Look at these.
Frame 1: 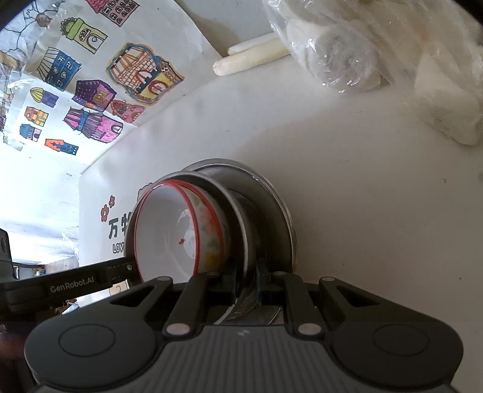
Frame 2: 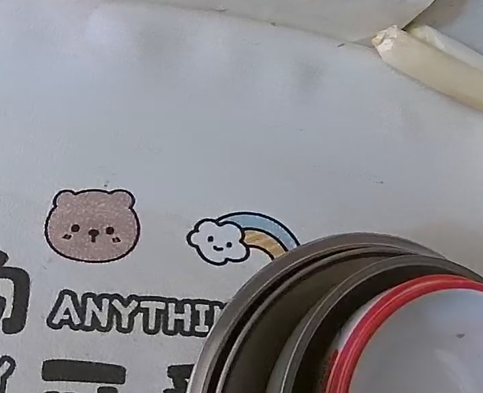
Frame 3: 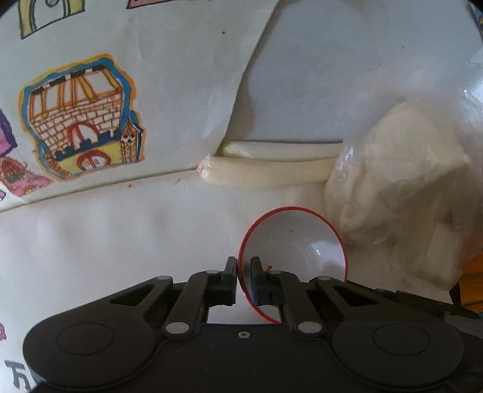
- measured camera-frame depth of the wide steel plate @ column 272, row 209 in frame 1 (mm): 148
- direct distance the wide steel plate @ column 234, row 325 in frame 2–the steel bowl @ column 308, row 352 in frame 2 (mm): 32
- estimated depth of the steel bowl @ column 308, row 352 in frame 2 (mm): 141
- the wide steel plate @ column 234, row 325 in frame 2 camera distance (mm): 164
